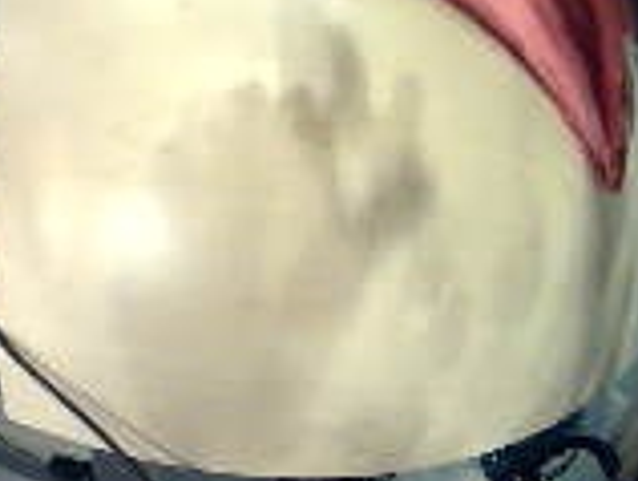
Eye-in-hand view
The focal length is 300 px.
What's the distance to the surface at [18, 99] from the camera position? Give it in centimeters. Close to 10.9 cm.
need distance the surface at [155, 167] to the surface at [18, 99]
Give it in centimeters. It comes to 10.7 cm.
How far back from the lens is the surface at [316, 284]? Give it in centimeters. About 18.2 cm from the camera.
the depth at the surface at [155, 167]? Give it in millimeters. It's about 145 mm away.
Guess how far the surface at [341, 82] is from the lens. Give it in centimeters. That's 16.9 cm.
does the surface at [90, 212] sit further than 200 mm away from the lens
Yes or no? no
